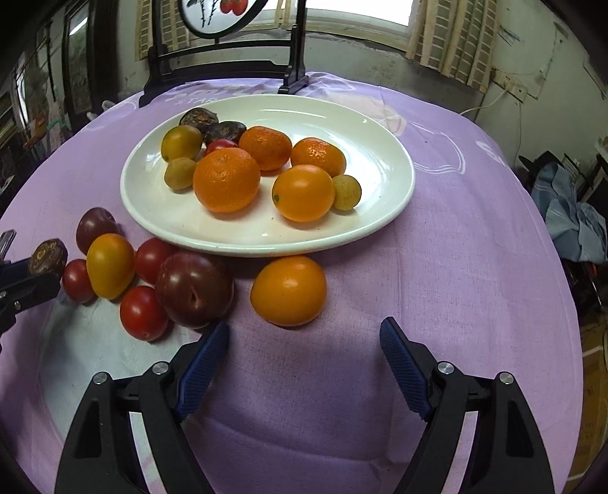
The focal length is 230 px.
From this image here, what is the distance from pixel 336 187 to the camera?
15.0cm

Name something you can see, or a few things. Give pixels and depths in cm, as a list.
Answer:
- yellow tomato [110,265]: 10.3 cm
- orange tomato [288,290]: 10.6 cm
- dark plum [193,290]: 9.7 cm
- white oval plate [379,163]: 20.5 cm

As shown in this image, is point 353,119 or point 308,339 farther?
point 353,119

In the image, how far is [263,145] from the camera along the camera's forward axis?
16.3cm

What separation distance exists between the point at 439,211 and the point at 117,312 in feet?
0.872

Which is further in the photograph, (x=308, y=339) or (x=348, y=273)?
(x=348, y=273)

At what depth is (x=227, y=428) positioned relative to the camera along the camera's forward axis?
0.088 meters

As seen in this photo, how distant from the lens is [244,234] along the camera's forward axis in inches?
5.80

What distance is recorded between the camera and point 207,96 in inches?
12.21

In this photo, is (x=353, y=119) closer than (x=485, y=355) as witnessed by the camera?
No

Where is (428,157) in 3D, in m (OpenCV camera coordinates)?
(0.147, -0.121, 0.233)

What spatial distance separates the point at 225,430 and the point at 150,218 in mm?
128

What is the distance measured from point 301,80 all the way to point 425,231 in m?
0.391

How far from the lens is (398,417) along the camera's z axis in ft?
0.313

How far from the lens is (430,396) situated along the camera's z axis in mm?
61

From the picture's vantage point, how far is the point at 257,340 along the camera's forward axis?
0.383 feet

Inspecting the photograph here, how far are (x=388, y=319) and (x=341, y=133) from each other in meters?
0.209

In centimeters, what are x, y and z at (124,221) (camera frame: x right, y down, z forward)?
(-15.4, -3.2, 15.3)
